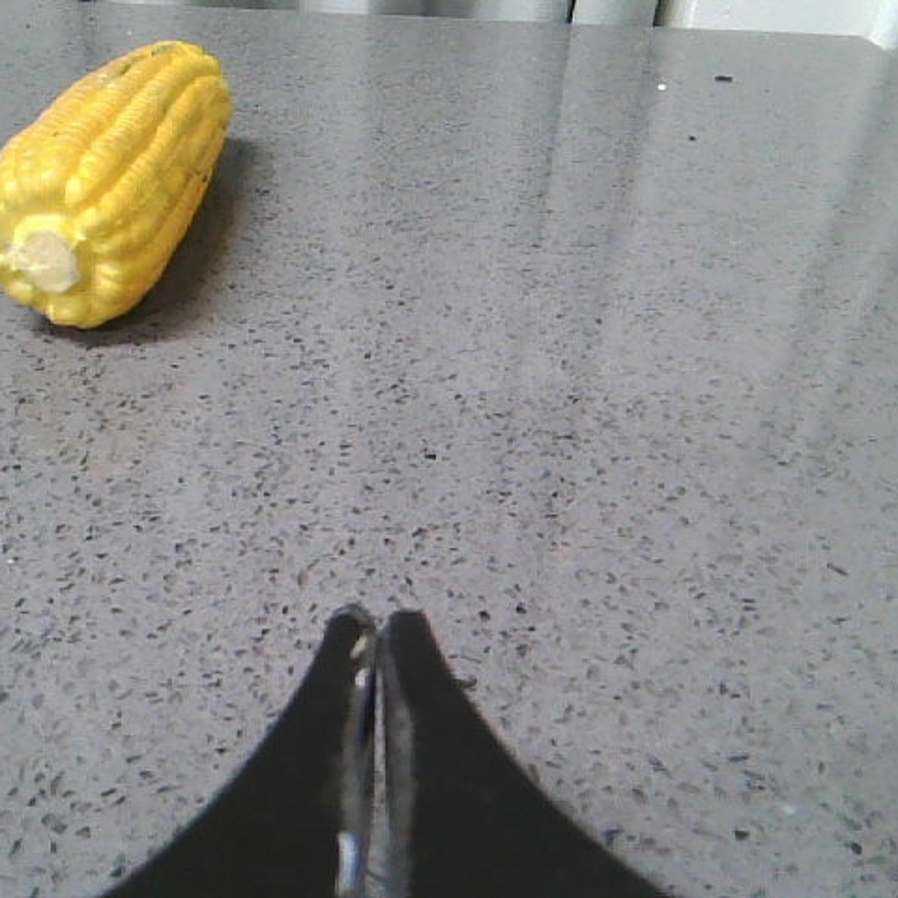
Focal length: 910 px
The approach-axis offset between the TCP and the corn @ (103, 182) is 141 millimeters.
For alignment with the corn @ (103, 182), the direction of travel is left.
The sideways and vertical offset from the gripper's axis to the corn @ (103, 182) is 68 millimeters to the left and 48 millimeters up.
